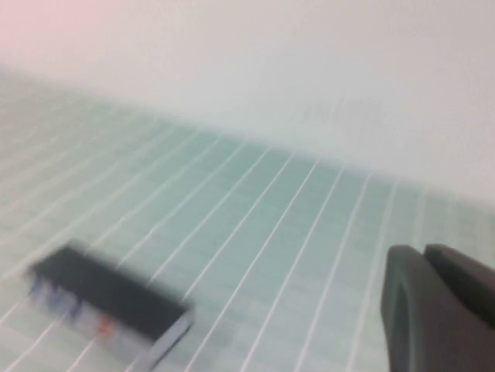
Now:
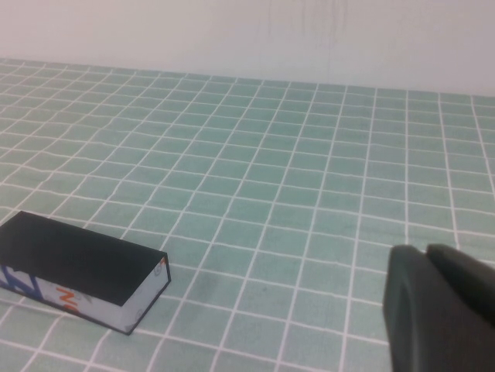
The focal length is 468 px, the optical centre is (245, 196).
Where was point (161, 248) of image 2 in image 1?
[185, 295]
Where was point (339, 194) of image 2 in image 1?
[347, 275]
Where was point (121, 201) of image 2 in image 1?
[153, 245]
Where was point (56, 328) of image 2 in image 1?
[87, 355]
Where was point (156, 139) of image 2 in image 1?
[190, 190]
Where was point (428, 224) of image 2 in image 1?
hidden
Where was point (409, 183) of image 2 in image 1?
hidden
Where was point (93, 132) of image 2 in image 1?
[135, 174]
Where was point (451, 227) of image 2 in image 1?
hidden
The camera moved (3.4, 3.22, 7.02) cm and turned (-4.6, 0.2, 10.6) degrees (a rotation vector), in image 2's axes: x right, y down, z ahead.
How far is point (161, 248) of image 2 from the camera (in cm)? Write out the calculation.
Same point in image 1: (185, 295)
Lens distortion: small
With the camera's turn undone = (185, 295) rotated by (4.6, -0.2, -10.6) degrees = (200, 266)
Parallax in x = 200 - 161 = 39 px
Pixels from centre = 200 - 245 = -45 px
Depth = (focal length × move right - pixels from centre × move ahead) / parallax = (468 × 3.4 - (-45) × 7.02) / 39 = (1591.2 - (-315.9)) / 39 = 1907.1 / 39 = 48.9 cm
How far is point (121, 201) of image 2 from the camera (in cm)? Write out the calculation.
Same point in image 1: (153, 245)
Lens distortion: small
With the camera's turn undone = (153, 245) rotated by (4.6, -0.2, -10.6) degrees = (159, 224)
Parallax in x = 159 - 121 = 38 px
Pixels from centre = 159 - 245 = -86 px
Depth = (focal length × move right - pixels from centre × move ahead) / parallax = (468 × 3.4 - (-86) × 7.02) / 38 = (1591.2 - (-603.72)) / 38 = 2194.92 / 38 = 57.8 cm
